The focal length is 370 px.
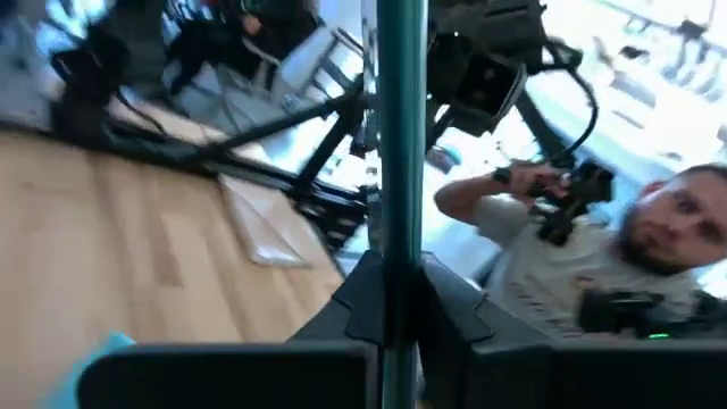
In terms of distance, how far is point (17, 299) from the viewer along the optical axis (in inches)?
12.10

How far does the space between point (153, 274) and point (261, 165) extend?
38.1cm

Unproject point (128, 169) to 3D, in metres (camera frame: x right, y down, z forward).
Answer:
(-0.345, -0.056, 0.530)

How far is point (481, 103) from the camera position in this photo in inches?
11.75

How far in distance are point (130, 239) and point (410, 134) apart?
0.460m

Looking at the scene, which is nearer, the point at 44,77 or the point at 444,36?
the point at 444,36

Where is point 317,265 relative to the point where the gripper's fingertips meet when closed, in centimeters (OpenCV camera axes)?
(-9.5, 8.0, 53.0)

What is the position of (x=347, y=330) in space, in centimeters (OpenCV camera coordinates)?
(-0.3, 2.1, 6.2)

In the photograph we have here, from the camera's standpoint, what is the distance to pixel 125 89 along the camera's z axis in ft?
1.520

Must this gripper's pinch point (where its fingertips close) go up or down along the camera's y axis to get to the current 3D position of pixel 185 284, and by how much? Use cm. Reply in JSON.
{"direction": "down", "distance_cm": 7.1}

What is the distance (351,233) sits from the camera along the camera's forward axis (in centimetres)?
96.9

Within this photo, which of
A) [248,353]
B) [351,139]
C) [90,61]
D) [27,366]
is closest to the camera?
[248,353]

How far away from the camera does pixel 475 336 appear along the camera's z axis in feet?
0.196

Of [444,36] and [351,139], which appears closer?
[444,36]

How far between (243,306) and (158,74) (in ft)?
1.011

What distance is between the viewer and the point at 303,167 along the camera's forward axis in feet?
2.475

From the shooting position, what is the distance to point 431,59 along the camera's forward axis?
282mm

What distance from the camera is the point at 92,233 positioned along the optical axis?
0.405m

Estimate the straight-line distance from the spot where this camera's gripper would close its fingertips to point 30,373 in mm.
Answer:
323

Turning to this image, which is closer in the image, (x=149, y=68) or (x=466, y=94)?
(x=466, y=94)

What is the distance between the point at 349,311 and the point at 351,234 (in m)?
0.906

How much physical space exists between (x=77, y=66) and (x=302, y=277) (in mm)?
401

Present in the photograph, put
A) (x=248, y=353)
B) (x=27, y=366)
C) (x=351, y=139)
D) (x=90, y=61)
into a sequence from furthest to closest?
1. (x=351, y=139)
2. (x=90, y=61)
3. (x=27, y=366)
4. (x=248, y=353)

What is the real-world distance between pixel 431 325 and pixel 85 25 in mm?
535

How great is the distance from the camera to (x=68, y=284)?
1.127 ft

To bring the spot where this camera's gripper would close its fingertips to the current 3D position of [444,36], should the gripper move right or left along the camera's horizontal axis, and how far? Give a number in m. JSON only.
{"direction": "right", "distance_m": 0.049}

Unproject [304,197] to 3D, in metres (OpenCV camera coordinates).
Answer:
(-0.133, -0.024, 0.801)
